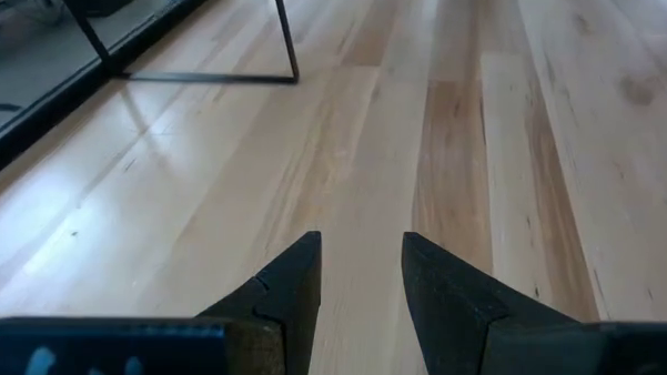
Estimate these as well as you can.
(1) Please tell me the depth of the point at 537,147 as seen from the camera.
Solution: 23.9cm
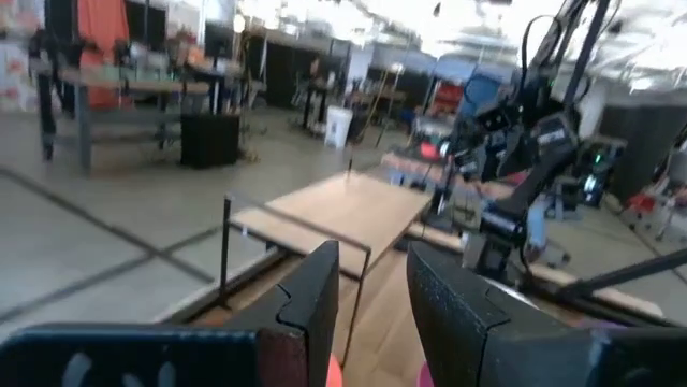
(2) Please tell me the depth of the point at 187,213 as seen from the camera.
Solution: 281.6cm
